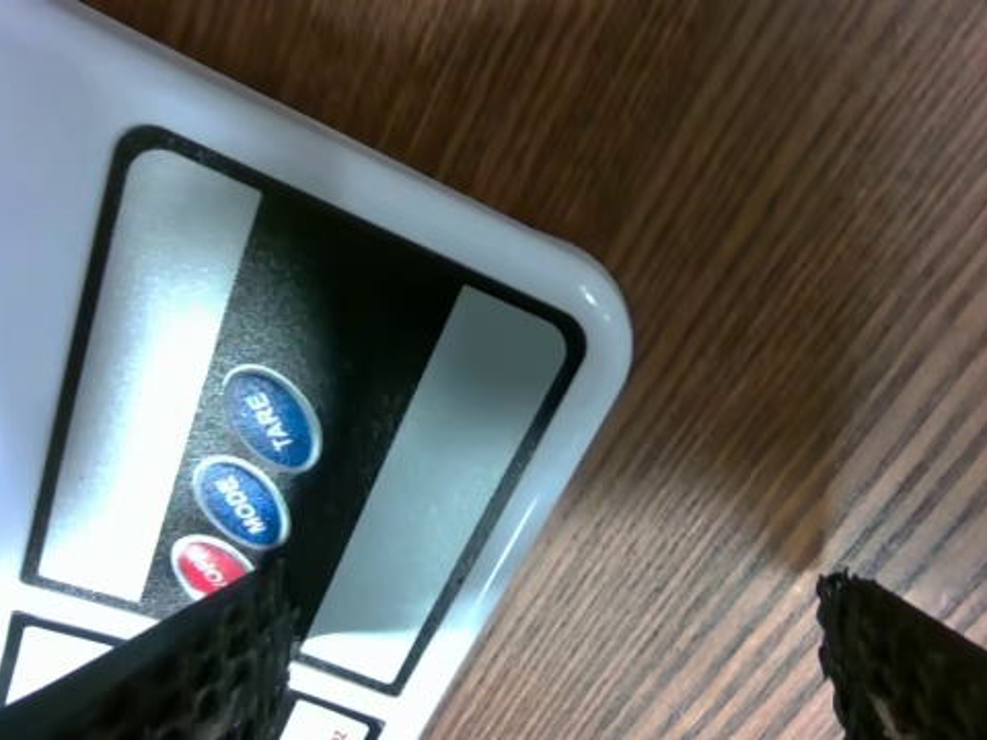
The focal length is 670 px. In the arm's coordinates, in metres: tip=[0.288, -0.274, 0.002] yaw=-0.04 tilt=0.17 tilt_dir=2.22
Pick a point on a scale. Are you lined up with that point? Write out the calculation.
Scale: pixel (243, 329)
Going straight down, the gripper lands at: (575, 554)
Offset right in the picture ~ -0.038 m
Offset up in the picture ~ 0.043 m
Picture right, in the arm's axes = (cos(yaw), sin(yaw)) = (cos(-0.04), sin(-0.04)) = (0.999, -0.040)
Picture up, in the arm's axes = (-sin(yaw), cos(yaw)) = (0.040, 0.999)
Move = offset right * picture right + offset up * picture up = -0.038 * (0.999, -0.040) + 0.043 * (0.040, 0.999) = (-0.036, 0.044) m
Target = tip + move = (0.288, -0.274) + (-0.036, 0.044) = (0.252, -0.230) m
Length of the move = sqrt((-0.036)**2 + 0.044**2) = 0.057 m
Lined up (within 0.02 m)? 0.057 >= 0.02, so no
